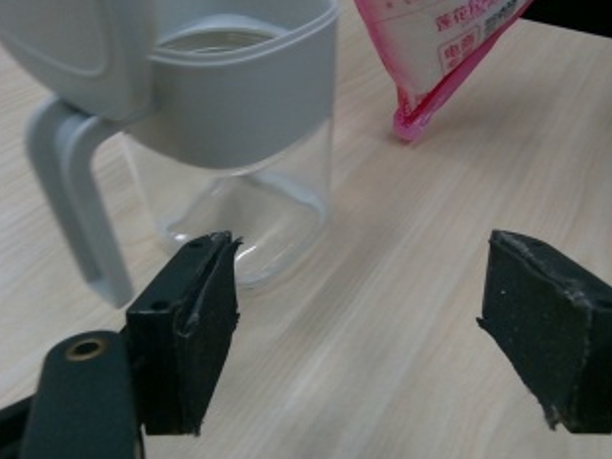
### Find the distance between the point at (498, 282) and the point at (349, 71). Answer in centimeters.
27.9 cm

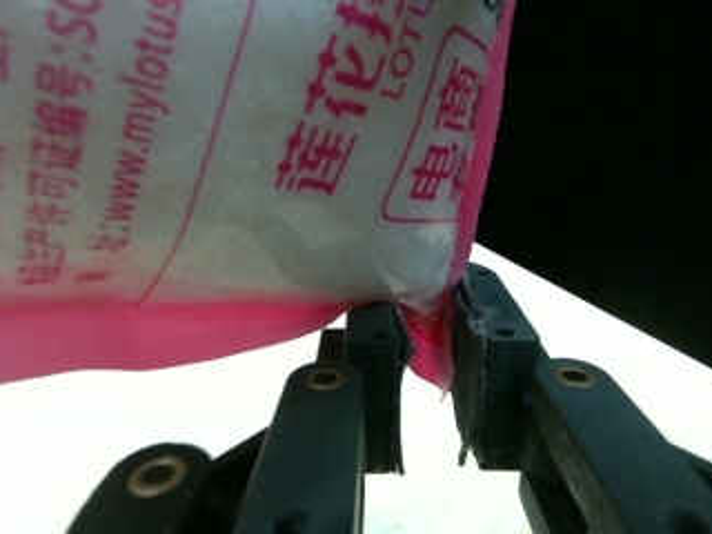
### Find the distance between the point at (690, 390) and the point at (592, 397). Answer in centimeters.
24.9 cm

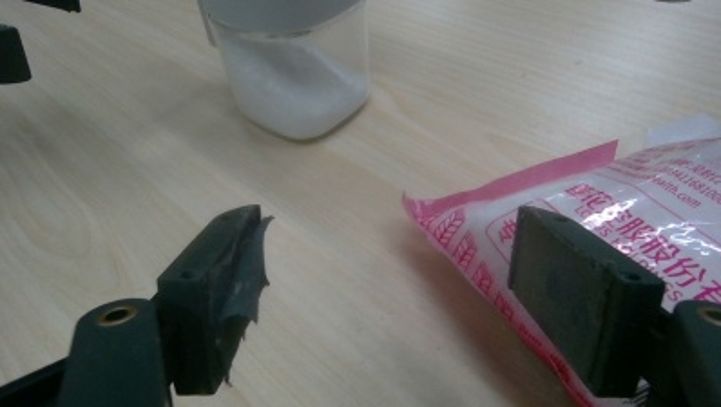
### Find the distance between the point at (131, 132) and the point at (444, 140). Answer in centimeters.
19.4 cm

